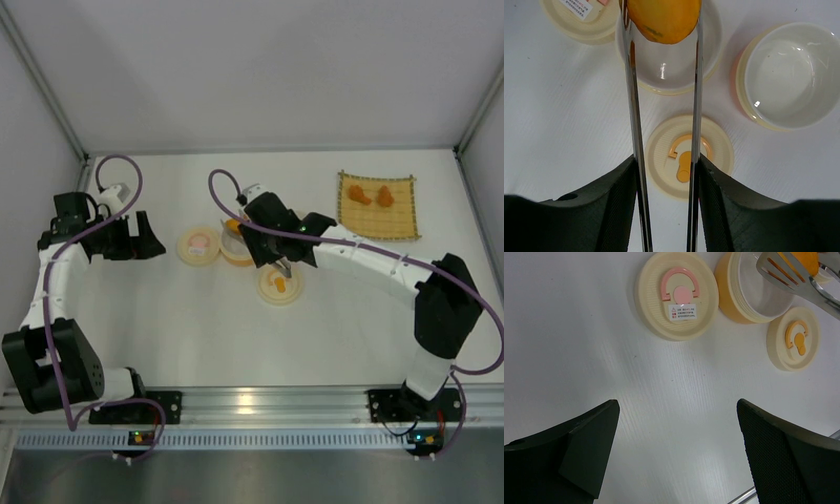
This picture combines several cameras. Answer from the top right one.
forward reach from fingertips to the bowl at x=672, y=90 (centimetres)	8.8
